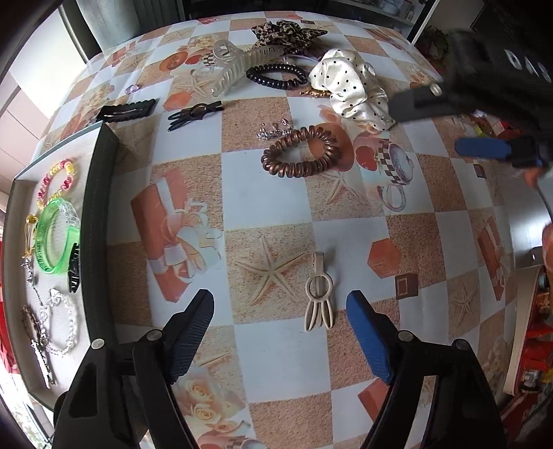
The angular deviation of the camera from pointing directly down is 15°.
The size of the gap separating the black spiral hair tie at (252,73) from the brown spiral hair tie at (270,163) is 2.7 inches.
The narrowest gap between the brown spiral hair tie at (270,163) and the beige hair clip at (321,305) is 2.1 inches.
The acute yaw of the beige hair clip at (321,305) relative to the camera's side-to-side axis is 88°.
